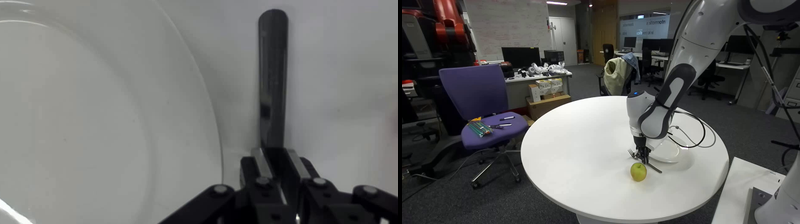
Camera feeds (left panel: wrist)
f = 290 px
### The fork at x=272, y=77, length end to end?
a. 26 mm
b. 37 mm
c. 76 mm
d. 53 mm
c.

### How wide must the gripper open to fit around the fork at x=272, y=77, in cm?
1.6 cm

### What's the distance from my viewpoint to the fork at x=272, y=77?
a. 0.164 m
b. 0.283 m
a.

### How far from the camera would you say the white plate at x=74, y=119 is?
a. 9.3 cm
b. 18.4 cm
b.

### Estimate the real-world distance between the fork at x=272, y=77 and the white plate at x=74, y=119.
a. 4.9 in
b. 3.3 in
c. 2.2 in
a.

